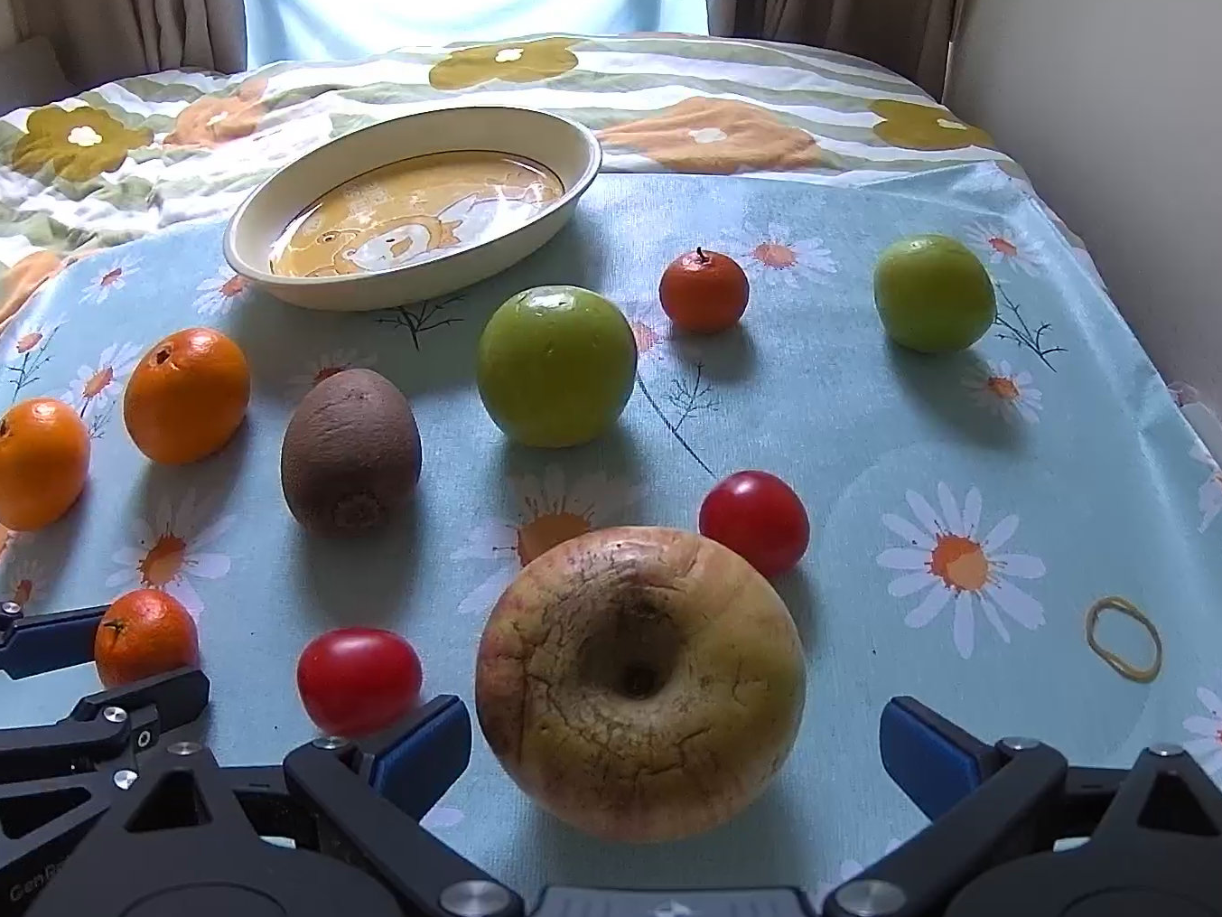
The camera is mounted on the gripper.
Planning a pinch grasp: is the wrinkled reddish-brown apple @ (639, 667) narrower than the 4 inches finger gap?
Answer:
yes
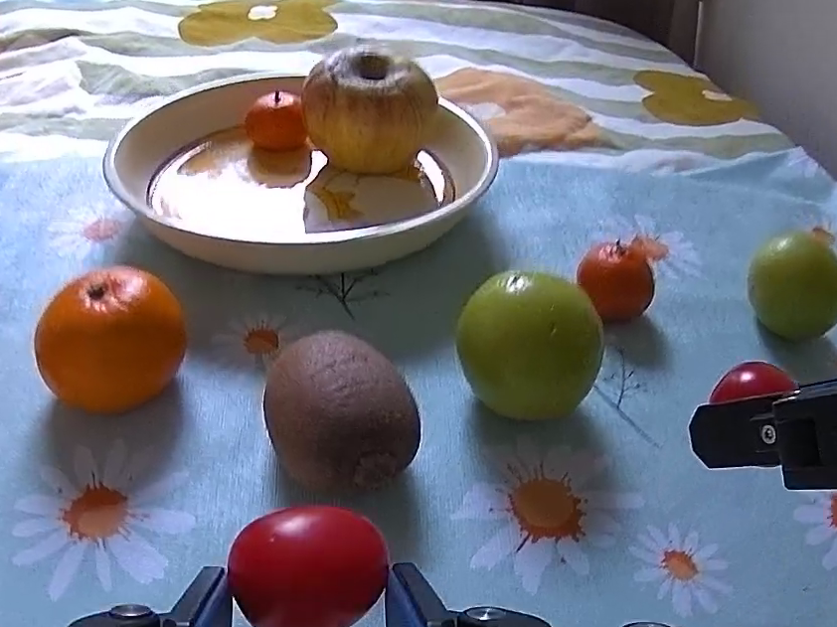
Planning a pinch grasp: is the kiwi @ (341, 415) narrower than the 0.8 inches finger gap?
Answer:
no
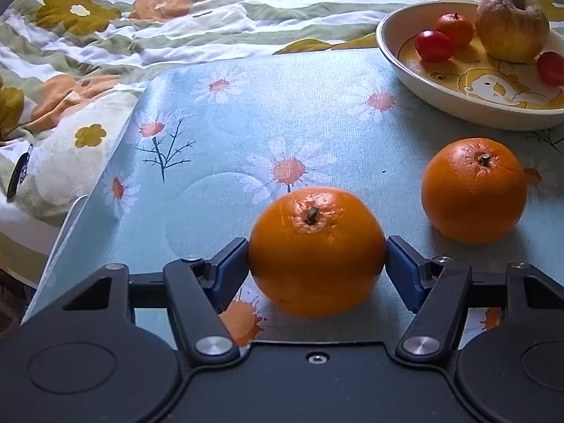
Planning a pinch grasp: is the orange @ (316, 245) narrower than the 4 inches finger gap?
Answer:
yes
